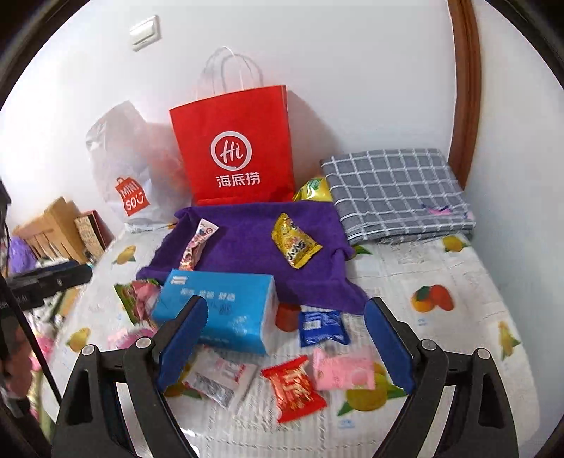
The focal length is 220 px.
between the yellow snack packet at pixel (296, 245) and the blue box which is further from camera
yellow snack packet
Would you say the yellow snack packet at pixel (296, 245) is wider than 1 inch? Yes or no?
Yes
which of the pink packet at pixel (349, 371) and the grey checked cloth does the camera see from farther away
grey checked cloth
